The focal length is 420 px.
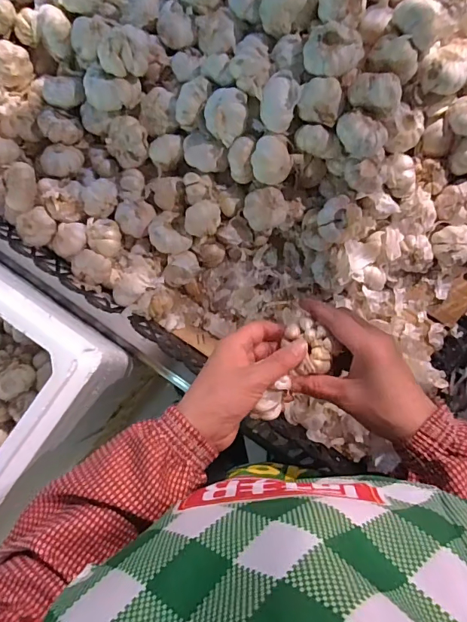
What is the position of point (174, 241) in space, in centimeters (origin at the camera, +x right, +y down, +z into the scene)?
(-7.7, -9.1, 55.0)

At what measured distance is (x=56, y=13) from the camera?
1.730ft

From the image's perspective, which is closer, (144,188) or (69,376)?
(69,376)

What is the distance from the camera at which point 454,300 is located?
0.56 m

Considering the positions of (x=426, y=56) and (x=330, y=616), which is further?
(x=426, y=56)

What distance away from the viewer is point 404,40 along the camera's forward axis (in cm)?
45.7

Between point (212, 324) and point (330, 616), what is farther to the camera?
point (212, 324)

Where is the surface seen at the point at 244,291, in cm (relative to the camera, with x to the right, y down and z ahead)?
(1.5, -2.8, 58.9)

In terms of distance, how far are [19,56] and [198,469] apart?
22.96 inches

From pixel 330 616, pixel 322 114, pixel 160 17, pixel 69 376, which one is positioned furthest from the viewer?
pixel 160 17

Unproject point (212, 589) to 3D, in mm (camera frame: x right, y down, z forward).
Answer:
(-9, 122, 184)

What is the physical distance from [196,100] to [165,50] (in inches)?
3.64

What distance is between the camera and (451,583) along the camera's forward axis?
192mm

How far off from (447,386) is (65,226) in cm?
53.4

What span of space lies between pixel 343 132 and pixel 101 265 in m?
0.34

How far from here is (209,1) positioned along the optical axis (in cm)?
52.3

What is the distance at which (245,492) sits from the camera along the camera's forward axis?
0.27 metres

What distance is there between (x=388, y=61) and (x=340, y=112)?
7.3 centimetres

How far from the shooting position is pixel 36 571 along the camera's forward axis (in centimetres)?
29.8

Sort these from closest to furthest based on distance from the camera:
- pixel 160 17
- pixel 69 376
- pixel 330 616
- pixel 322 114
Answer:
pixel 330 616 < pixel 69 376 < pixel 322 114 < pixel 160 17

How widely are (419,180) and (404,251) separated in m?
0.09

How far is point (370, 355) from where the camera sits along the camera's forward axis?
344 millimetres

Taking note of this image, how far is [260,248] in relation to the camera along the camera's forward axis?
23.01 inches
